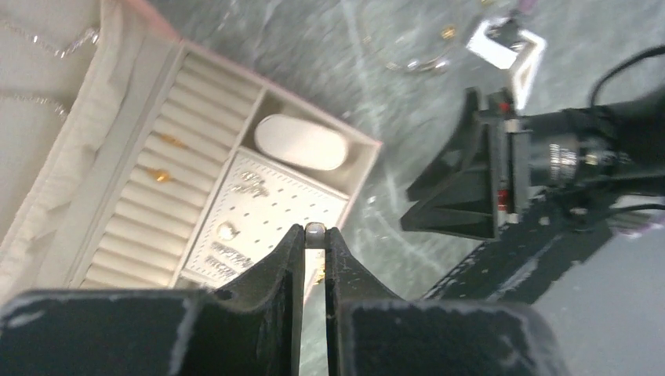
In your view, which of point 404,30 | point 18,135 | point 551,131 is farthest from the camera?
point 404,30

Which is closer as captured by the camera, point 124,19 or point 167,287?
point 124,19

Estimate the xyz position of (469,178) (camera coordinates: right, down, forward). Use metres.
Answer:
(0.105, -0.008, 0.258)

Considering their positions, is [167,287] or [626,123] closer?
[626,123]

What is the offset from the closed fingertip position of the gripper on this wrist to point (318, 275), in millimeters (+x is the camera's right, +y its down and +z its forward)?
(-5, 57, 144)

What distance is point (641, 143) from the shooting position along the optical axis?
0.209 m

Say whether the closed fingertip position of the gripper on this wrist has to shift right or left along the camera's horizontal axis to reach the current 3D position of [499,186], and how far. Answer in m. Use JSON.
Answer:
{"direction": "right", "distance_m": 0.128}

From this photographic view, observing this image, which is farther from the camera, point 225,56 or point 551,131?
point 225,56

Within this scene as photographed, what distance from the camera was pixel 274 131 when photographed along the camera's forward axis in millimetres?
256

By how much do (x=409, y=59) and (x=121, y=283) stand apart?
1.115 ft

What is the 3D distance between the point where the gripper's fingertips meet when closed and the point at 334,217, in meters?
0.131

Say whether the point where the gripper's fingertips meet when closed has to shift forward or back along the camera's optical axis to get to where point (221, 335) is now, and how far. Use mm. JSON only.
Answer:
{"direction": "back", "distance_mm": 109}

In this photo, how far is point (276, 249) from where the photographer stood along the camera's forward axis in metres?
0.109

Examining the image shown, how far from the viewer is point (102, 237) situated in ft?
0.831

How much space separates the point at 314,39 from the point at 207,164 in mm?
168

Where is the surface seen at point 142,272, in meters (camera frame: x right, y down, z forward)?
(-0.148, 0.064, 0.263)

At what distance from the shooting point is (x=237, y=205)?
10.47 inches

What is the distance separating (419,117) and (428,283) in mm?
194

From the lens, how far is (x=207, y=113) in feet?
0.856

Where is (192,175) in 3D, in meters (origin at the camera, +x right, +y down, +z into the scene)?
(-0.108, -0.012, 0.263)

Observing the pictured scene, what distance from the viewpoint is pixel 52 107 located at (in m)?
0.187

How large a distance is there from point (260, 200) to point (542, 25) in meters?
0.382

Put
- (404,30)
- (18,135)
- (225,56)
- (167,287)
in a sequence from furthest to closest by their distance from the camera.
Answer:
(404,30) > (225,56) > (167,287) > (18,135)

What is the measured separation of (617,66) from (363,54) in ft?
1.093

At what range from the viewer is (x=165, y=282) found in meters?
0.268

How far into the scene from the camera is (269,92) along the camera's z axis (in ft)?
0.849

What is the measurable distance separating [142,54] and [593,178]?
0.336 metres
